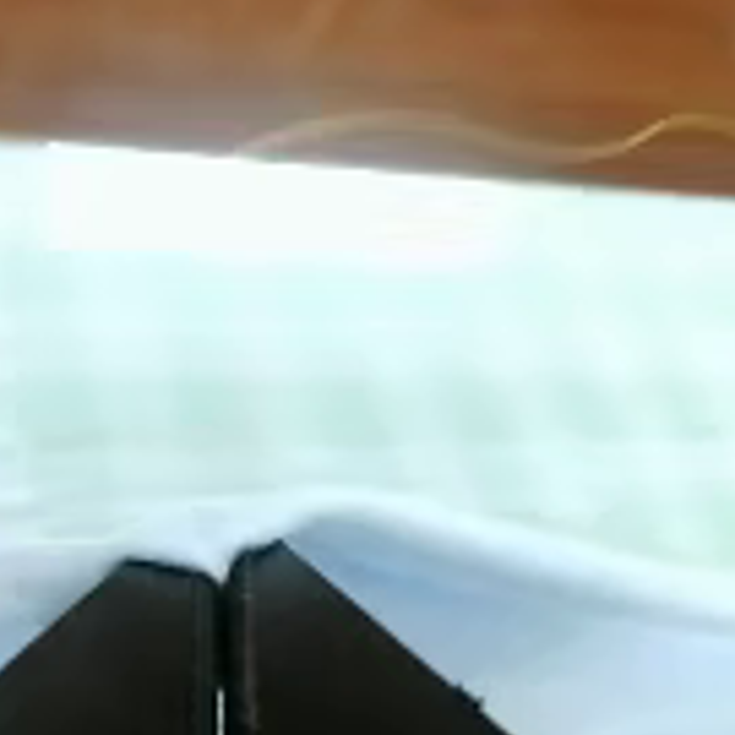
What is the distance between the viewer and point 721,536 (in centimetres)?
72.0

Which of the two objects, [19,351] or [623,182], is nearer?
[19,351]

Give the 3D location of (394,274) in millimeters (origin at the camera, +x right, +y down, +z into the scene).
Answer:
(14, -49, 695)

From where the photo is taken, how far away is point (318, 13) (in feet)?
2.483

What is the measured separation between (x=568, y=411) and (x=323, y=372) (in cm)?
14.4

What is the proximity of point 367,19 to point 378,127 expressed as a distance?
77 millimetres

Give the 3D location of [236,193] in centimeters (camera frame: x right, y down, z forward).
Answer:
(-6.7, -9.0, 67.1)

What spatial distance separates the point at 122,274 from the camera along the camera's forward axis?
612 mm

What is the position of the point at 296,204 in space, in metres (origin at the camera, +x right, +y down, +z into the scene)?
(-0.037, -0.086, 0.687)

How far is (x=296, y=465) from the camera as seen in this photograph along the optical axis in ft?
2.005

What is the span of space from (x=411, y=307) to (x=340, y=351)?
5.7 cm

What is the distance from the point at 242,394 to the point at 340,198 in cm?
14.3

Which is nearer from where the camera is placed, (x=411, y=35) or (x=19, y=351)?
(x=19, y=351)

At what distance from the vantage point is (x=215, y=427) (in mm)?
599

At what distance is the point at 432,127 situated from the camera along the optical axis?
29.95 inches

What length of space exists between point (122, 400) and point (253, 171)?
16.2 cm

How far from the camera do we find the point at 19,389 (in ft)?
1.834

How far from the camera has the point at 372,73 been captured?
2.474ft

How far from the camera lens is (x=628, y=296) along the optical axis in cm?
77.2

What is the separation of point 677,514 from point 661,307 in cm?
13.4
